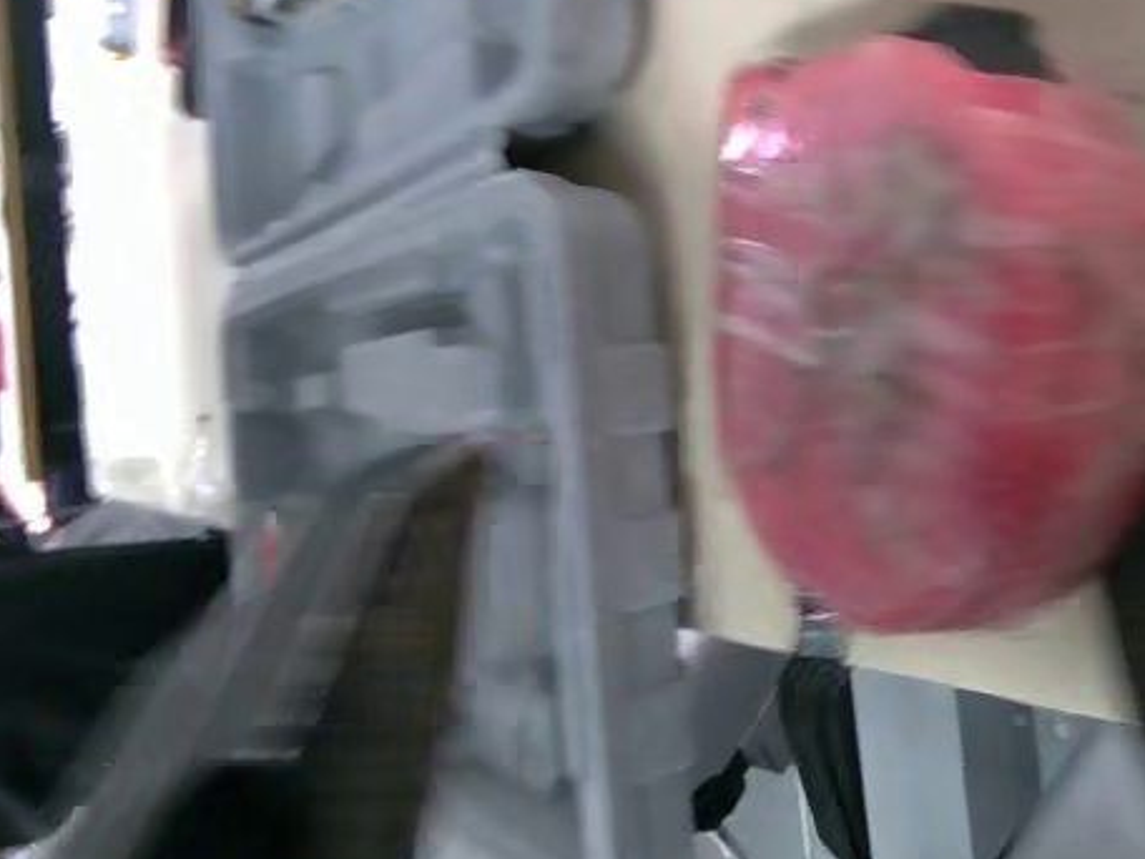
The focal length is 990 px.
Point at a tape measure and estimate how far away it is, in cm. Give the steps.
Location: (927, 315)
Edge pixels: (941, 43), (941, 629)
Size in the image = 629 - 43 = 586 px
True size ≈ 5.1 cm
Depth = focal length × true size / size in the image = 990 × 5.1 / 586 = 8.6 cm
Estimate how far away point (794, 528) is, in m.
0.095
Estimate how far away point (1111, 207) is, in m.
0.080
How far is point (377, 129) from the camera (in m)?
0.195
